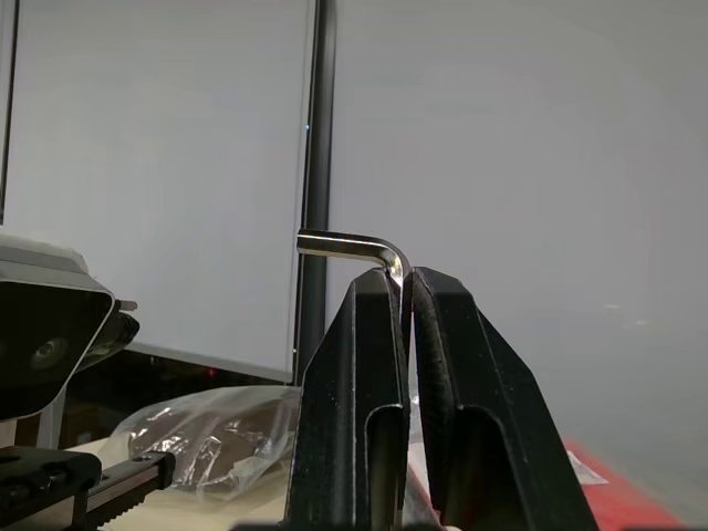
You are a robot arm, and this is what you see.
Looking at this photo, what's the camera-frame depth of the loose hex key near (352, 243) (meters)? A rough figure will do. around 0.10 meters
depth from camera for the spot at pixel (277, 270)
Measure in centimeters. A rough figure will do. around 88 centimeters
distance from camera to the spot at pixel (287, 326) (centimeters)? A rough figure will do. around 88 centimeters
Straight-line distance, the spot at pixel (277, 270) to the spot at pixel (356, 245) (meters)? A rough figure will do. around 0.79 meters
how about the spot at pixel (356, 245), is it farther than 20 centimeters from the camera no
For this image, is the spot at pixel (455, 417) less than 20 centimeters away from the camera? yes
